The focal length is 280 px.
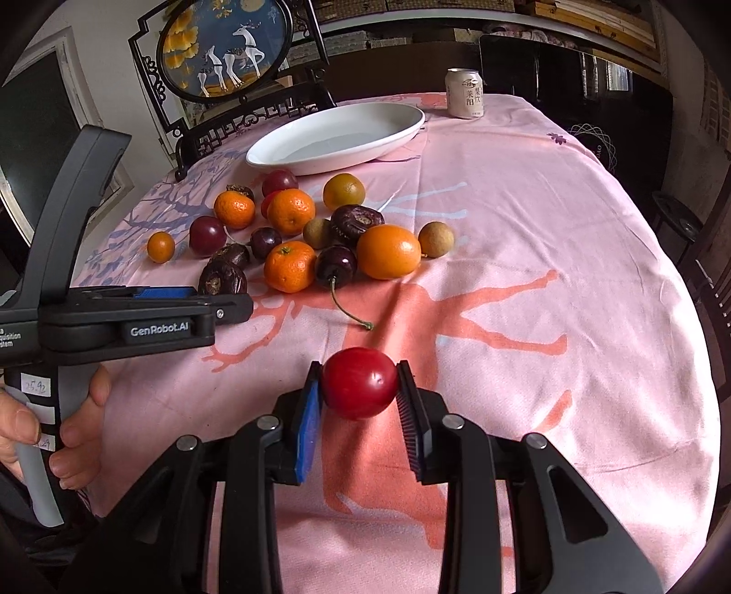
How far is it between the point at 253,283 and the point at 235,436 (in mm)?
161

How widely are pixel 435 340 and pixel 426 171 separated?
0.657 feet

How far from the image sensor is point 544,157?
0.26m

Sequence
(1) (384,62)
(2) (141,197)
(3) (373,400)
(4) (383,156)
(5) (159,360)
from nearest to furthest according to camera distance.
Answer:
1. (3) (373,400)
2. (5) (159,360)
3. (4) (383,156)
4. (1) (384,62)
5. (2) (141,197)

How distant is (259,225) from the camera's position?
0.864ft

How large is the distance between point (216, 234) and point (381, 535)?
263mm

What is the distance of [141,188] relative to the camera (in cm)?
103.6

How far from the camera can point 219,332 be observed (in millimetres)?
181

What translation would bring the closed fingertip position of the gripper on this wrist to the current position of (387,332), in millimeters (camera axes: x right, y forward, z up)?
(13, 27, 17)

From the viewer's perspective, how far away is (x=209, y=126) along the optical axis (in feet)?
1.59

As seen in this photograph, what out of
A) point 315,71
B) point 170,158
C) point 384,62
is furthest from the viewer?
point 170,158

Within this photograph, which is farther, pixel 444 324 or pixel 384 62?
pixel 384 62

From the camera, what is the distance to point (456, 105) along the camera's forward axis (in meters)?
0.37

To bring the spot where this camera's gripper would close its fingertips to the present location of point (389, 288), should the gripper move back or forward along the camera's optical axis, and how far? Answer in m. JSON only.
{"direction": "forward", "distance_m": 0.050}

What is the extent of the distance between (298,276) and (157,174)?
5.099 ft

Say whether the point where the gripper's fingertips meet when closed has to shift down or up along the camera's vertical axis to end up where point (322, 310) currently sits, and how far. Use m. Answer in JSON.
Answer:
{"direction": "up", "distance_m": 0.029}

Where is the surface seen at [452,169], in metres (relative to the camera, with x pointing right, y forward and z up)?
(0.096, 0.265, 0.137)

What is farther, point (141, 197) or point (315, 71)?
point (141, 197)

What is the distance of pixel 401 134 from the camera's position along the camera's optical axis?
10.61 inches

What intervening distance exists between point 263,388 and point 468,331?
120mm

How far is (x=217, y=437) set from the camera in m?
0.13

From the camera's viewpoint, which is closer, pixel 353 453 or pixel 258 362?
pixel 353 453

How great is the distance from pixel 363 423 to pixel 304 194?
182 mm

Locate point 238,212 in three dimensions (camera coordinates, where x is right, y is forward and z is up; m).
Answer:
(-0.119, 0.245, 0.083)

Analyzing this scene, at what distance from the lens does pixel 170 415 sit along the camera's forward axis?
144mm

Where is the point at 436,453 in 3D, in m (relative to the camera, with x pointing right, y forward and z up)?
(0.021, 0.069, -0.044)

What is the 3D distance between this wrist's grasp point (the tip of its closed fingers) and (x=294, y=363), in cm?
4.8
